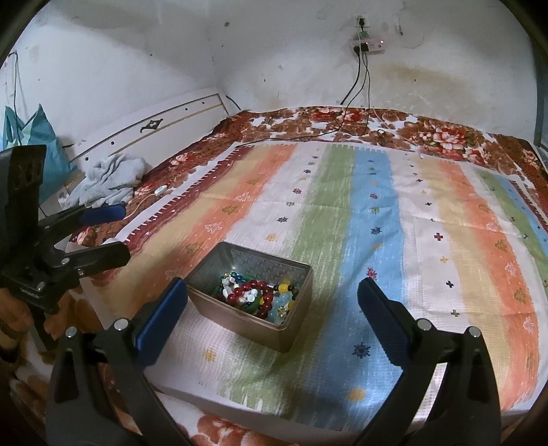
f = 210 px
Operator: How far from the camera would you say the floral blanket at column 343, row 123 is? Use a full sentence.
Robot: The estimated depth of the floral blanket at column 343, row 123 from the camera is 918 mm.
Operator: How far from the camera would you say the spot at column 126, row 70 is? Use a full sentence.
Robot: The estimated depth of the spot at column 126, row 70 from the camera is 647 mm.
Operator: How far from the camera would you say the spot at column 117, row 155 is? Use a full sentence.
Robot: The estimated depth of the spot at column 117, row 155 from the camera is 624 mm.
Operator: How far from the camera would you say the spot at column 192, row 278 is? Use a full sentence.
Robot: The estimated depth of the spot at column 192, row 278 from the camera is 253 mm.
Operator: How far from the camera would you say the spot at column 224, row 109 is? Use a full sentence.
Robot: The estimated depth of the spot at column 224, row 109 from the camera is 1250 mm.
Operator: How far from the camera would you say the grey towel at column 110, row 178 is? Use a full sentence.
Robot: The estimated depth of the grey towel at column 110, row 178 from the camera is 563 mm.
